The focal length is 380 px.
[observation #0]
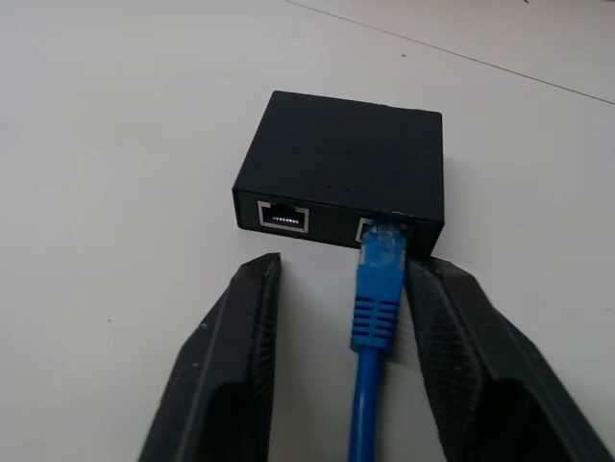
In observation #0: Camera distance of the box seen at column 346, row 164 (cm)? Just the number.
9.4
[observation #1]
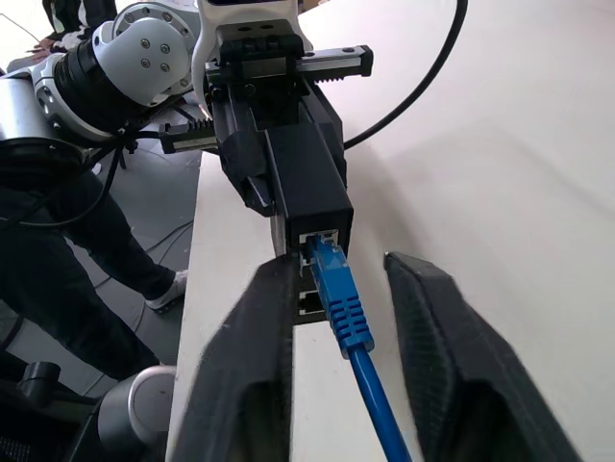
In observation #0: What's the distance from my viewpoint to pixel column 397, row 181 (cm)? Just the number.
9.4
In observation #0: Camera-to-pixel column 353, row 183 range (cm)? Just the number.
9.8
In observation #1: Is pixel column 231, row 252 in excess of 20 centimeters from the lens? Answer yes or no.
Yes.
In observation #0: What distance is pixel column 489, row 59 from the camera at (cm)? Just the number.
17.5
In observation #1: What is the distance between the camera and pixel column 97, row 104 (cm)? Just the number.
24.1
